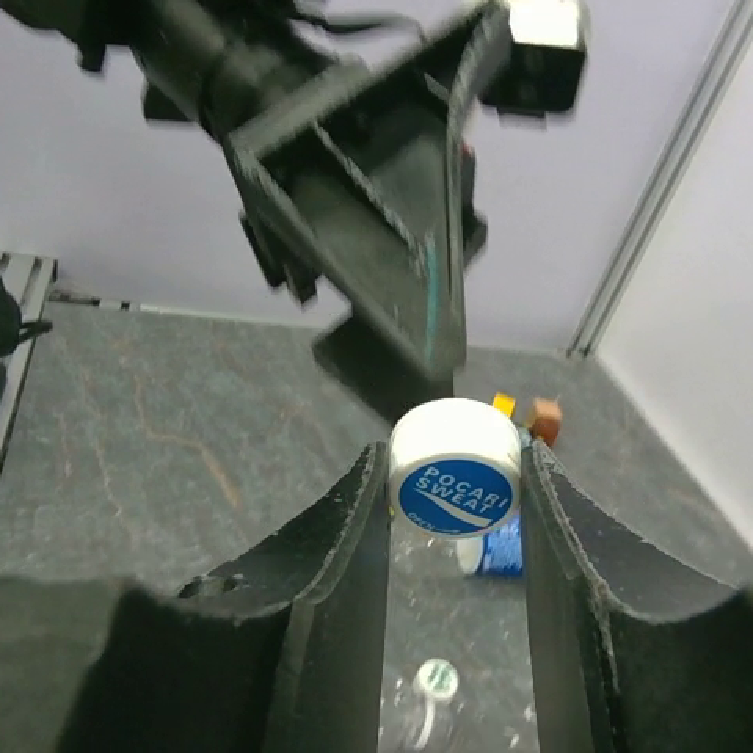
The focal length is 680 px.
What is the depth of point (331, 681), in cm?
6.6
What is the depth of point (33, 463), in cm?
51.5
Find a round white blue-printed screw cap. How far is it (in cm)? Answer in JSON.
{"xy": [452, 485], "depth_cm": 13.9}
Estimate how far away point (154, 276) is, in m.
0.80
